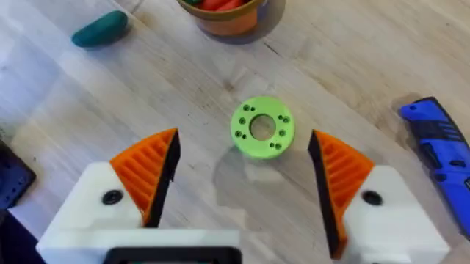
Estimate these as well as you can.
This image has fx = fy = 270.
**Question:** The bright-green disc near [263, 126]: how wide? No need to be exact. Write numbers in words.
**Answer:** Eighty-seven millimetres

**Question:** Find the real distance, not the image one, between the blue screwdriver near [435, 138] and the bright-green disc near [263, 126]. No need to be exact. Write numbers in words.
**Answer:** Two hundred eighteen millimetres

